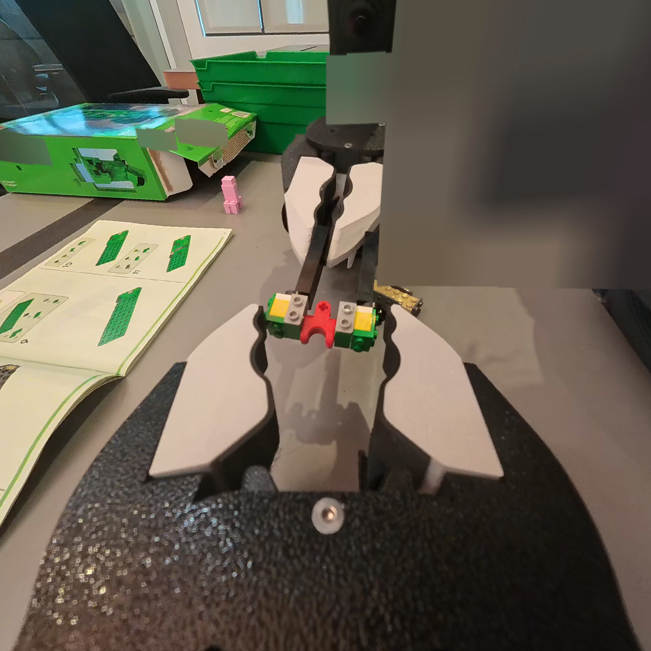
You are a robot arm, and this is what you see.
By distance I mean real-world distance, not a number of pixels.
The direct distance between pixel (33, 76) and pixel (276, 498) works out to 395.1cm.
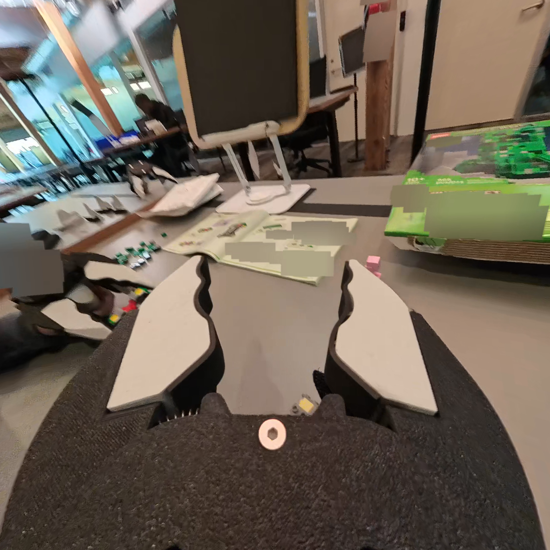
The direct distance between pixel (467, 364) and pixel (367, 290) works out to 17.1cm.
